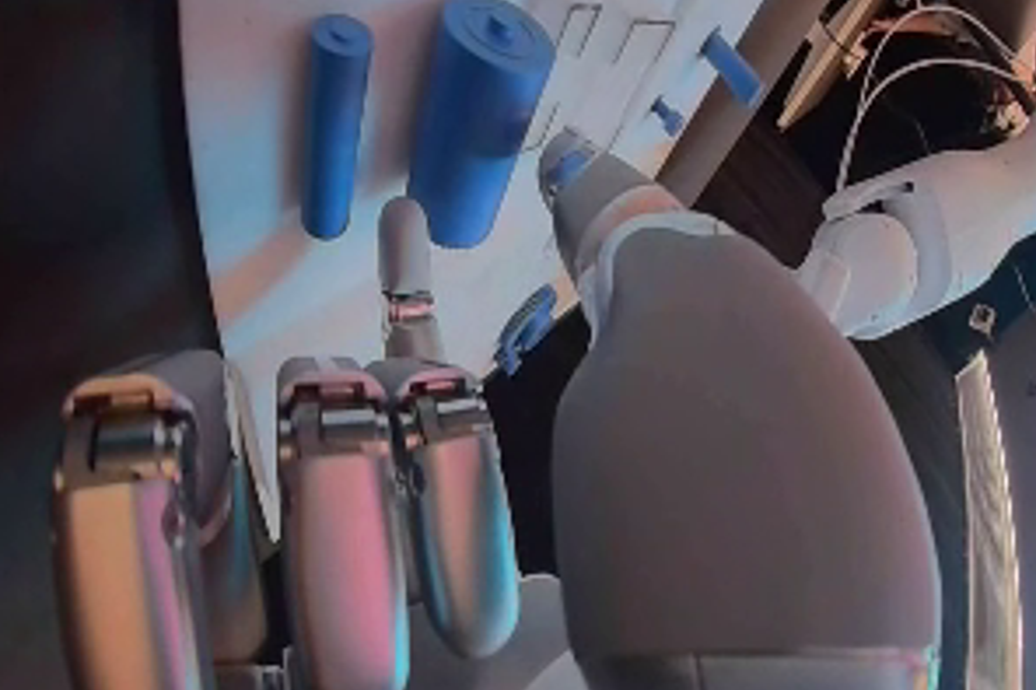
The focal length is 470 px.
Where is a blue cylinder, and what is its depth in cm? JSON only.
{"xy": [341, 50], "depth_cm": 8.9}
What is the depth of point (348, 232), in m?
0.151
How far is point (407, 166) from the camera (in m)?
0.153
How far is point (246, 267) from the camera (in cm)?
12.3
